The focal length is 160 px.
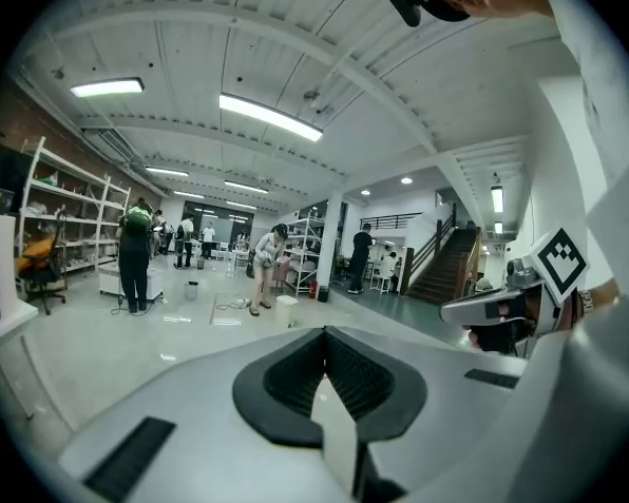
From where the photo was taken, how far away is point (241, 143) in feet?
7.65

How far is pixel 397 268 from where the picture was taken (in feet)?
13.67

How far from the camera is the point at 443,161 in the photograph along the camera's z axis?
1.73 metres

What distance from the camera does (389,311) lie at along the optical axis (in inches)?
97.33

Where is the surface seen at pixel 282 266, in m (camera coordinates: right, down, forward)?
(-0.766, 0.351, 3.744)

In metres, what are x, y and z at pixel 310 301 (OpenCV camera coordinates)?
(-0.086, 1.110, 3.473)

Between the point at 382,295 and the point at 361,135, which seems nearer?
the point at 361,135

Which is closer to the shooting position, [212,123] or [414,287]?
[212,123]

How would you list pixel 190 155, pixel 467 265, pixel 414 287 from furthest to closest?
pixel 414 287 > pixel 190 155 > pixel 467 265

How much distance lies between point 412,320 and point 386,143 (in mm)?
2772

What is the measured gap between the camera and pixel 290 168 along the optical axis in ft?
11.30

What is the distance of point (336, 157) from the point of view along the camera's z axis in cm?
271.6

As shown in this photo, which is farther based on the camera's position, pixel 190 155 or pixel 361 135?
pixel 190 155

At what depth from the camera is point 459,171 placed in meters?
1.89

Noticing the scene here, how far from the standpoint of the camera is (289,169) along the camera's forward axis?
3504 millimetres

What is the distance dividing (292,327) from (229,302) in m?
1.28

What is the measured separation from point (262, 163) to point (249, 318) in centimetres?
328.4

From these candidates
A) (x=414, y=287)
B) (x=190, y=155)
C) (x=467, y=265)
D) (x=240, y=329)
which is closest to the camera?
(x=240, y=329)

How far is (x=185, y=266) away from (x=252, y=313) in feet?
10.58

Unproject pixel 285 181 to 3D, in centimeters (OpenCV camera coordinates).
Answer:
(-83.3, -197.7, 427.9)

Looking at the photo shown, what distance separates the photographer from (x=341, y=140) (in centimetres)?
219.8

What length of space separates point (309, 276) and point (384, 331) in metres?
2.22

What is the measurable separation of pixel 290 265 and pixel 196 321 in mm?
2668
